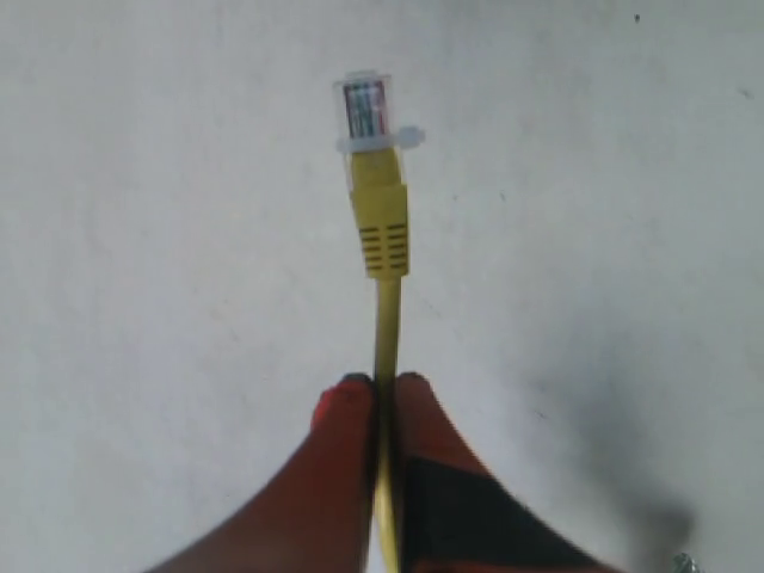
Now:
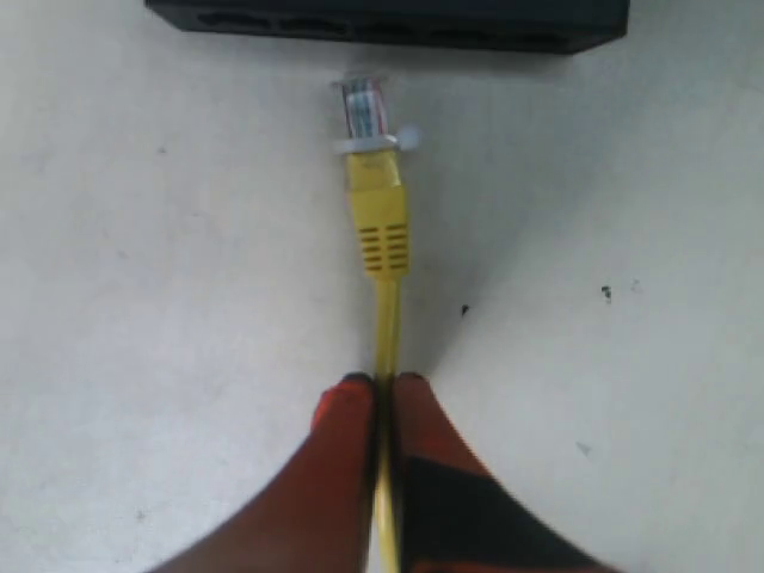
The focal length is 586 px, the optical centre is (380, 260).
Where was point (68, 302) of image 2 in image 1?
[395, 78]
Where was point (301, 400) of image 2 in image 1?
[535, 104]
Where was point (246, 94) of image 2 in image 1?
out of view
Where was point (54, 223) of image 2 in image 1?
[381, 35]
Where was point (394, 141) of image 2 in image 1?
moved
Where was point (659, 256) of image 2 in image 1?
out of view
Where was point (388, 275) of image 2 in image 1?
moved
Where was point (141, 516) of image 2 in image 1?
[454, 198]
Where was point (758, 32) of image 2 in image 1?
out of view
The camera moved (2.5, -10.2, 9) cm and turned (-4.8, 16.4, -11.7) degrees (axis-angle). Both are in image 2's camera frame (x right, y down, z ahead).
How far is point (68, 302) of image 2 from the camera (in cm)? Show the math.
Same point in image 1: (395, 78)
Lens distortion: small
Without the rotation = (395, 78) rotated by (4.8, -16.4, 11.7) degrees = (267, 7)
Disparity in y = 7 − 302 = -295 px
Pixels from centre = 7 − 260 = -253 px
Depth = (focal length × move down − pixels from centre × move ahead) / disparity = (586 × (-10.2) − (-253) × 9) / (-295) = (-5977.2 − (-2277)) / (-295) = -3700.2 / (-295) = 12.5 cm
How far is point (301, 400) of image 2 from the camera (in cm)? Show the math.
Same point in image 1: (535, 104)
Lens distortion: small
Without the rotation = (535, 104) rotated by (4.8, -16.4, 11.7) degrees = (399, 75)
Disparity in y = 75 − 400 = -325 px
Pixels from centre = 75 − 260 = -185 px
Depth = (focal length × move down − pixels from centre × move ahead) / disparity = (586 × (-10.2) − (-185) × 9) / (-325) = (-5977.2 − (-1665)) / (-325) = -4312.2 / (-325) = 13.3 cm
